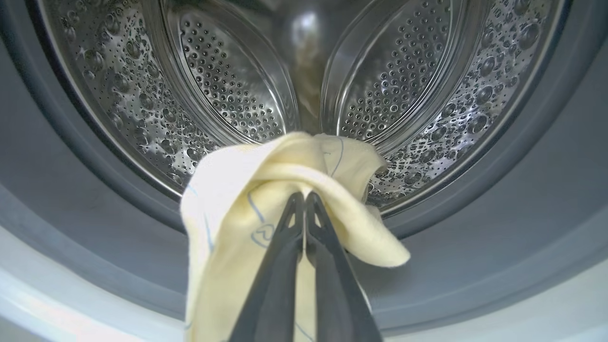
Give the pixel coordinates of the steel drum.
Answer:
(403, 95)

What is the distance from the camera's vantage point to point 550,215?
0.101 m

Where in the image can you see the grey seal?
(475, 214)

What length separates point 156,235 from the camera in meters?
0.156

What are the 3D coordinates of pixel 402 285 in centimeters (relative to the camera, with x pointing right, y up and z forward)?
(5.8, -7.0, 13.5)

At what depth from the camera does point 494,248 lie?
0.381ft

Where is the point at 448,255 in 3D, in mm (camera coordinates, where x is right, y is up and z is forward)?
(84, -51, 131)

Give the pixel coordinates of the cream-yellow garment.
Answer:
(237, 190)

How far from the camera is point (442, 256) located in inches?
5.26

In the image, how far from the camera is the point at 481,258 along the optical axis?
0.118 metres

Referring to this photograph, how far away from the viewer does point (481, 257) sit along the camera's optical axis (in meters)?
0.118

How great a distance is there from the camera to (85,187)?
140 millimetres

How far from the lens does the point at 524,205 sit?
0.382ft

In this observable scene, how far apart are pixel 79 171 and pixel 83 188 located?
0.011m
